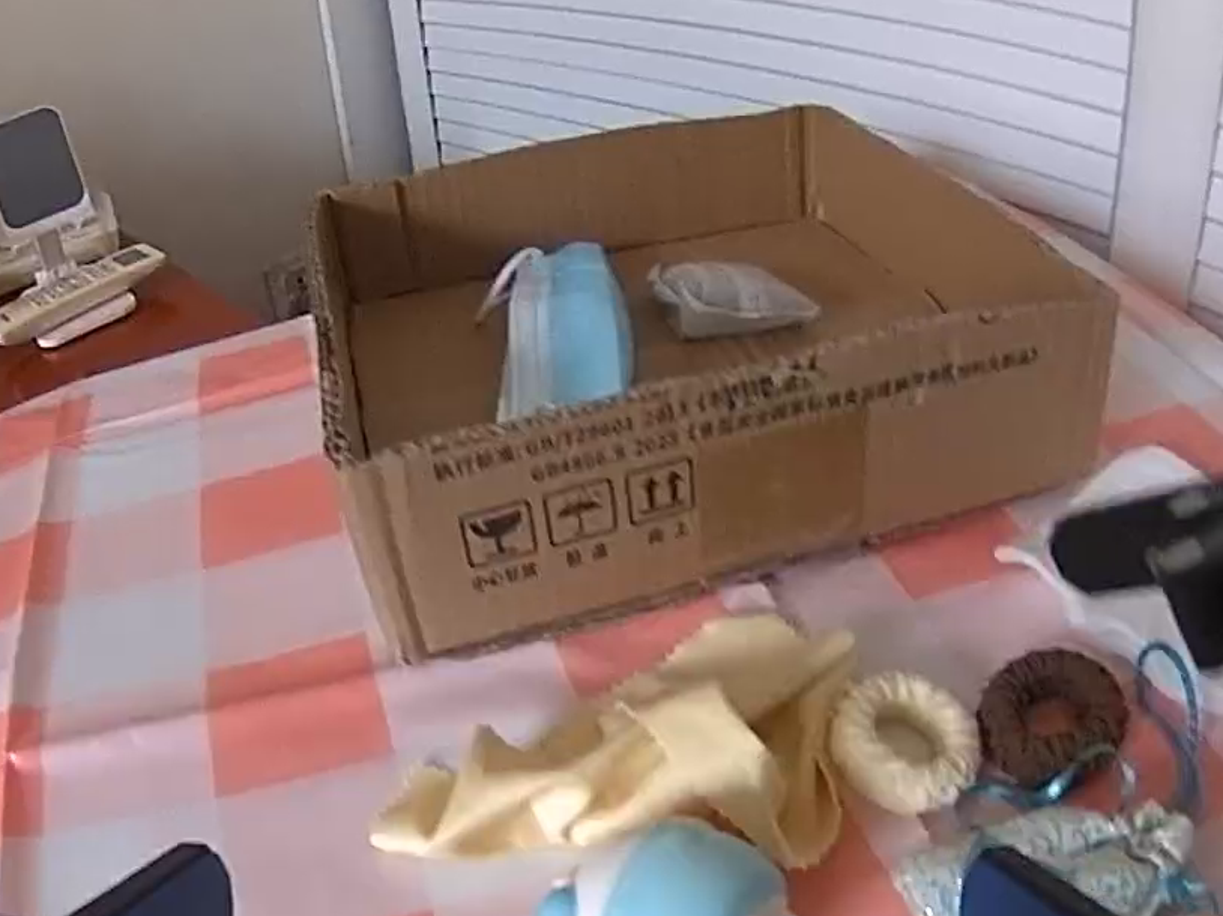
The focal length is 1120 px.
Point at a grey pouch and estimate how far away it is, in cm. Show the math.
Pixel: (732, 299)
Opposite edges: (657, 301), (815, 301)
Span in the image = 815 - 657 = 158 px
True span ≈ 6.3 cm
Depth = focal length × true span / span in the image = 1120 × 6.3 / 158 = 44.7 cm
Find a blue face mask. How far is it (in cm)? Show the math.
Pixel: (559, 326)
Opposite edges: (507, 336), (628, 318)
Span in the image = √((628 - 507)² + (336 - 318)²) = 122 px
True span ≈ 4.6 cm
Depth = focal length × true span / span in the image = 1120 × 4.6 / 122 = 42.2 cm
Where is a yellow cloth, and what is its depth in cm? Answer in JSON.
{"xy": [657, 754], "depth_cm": 27.4}
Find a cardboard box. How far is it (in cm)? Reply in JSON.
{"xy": [762, 484], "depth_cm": 33.4}
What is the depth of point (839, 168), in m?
0.51
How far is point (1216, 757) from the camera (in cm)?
28.5
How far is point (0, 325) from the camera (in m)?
0.67
